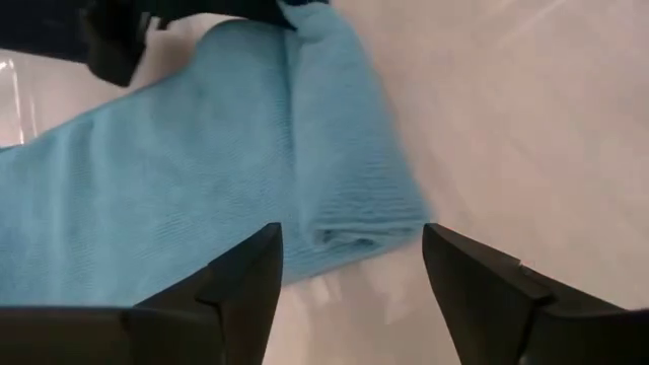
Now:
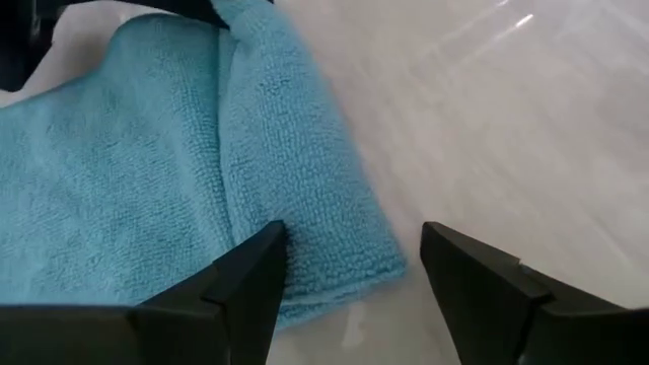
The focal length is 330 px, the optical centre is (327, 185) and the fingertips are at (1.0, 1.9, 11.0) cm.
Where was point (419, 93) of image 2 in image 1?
[455, 85]
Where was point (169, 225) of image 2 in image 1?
[252, 189]
